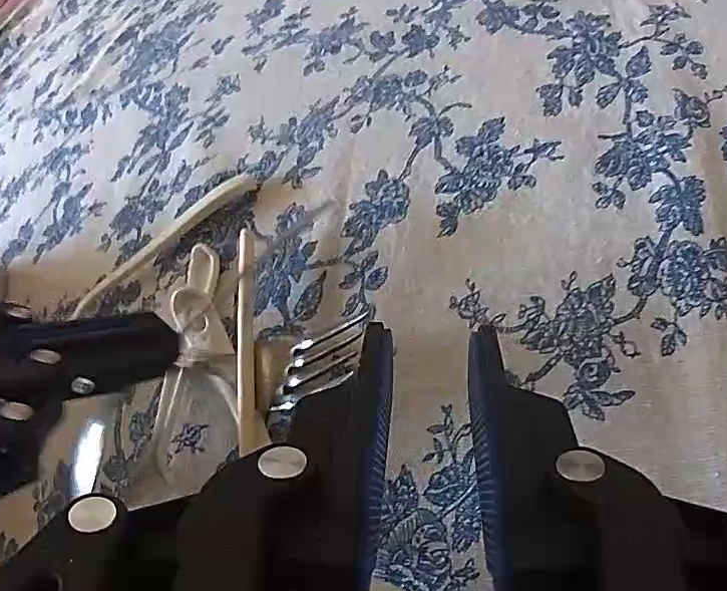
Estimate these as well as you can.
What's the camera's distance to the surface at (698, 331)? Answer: 156 mm.
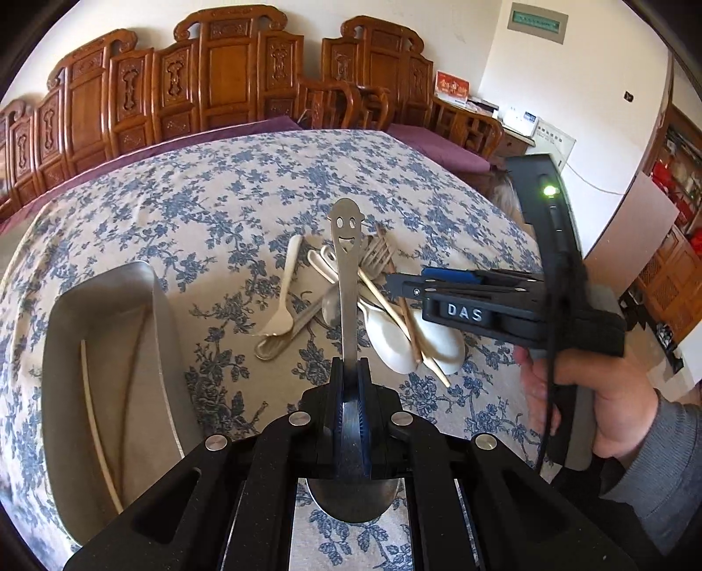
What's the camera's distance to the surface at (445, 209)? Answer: 409 mm.
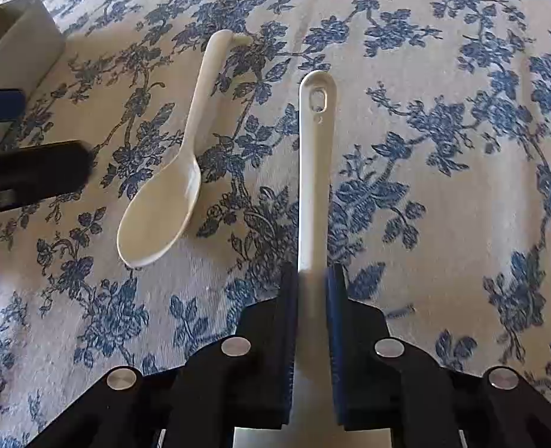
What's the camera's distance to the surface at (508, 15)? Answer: 188 mm.
